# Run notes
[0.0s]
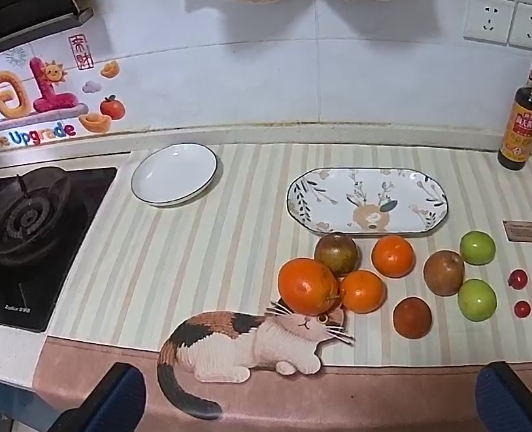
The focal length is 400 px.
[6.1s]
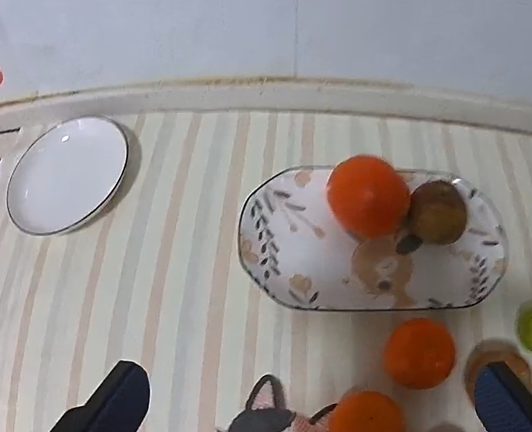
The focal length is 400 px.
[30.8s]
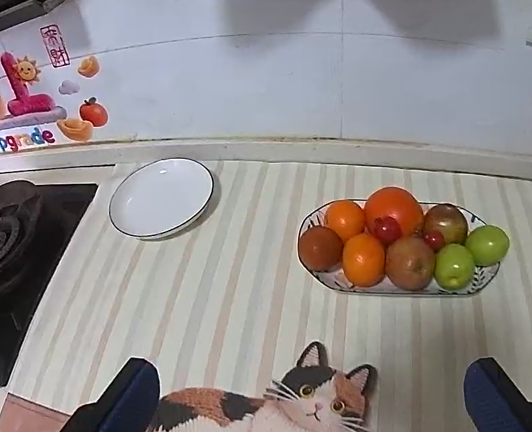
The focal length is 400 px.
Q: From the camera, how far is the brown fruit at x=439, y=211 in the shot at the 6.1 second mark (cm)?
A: 35 cm.
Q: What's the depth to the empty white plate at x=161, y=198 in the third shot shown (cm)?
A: 65 cm.
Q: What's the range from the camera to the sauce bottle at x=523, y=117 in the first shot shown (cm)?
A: 63 cm.
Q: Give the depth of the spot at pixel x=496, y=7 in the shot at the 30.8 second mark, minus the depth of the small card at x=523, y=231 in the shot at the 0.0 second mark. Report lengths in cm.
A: -19 cm.
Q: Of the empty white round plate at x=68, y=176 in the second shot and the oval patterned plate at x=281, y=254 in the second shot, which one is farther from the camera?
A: The empty white round plate.
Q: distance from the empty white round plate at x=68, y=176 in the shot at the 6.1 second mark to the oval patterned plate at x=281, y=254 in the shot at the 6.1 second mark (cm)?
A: 29 cm.
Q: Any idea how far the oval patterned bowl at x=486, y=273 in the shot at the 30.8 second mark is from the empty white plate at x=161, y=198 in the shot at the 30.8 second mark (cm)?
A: 51 cm.
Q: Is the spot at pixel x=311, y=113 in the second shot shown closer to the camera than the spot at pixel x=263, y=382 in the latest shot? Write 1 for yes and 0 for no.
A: 0
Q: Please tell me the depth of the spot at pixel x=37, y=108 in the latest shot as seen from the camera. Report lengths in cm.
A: 68 cm.
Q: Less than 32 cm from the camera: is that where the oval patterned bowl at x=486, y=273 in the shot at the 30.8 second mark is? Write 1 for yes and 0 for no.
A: 0
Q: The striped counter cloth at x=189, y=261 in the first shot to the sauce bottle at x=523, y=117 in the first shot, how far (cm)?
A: 66 cm.
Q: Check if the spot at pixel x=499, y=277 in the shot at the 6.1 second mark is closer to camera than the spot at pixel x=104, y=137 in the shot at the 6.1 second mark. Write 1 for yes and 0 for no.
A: 1
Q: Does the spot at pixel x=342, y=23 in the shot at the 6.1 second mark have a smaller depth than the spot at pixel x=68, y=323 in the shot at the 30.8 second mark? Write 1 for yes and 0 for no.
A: 1
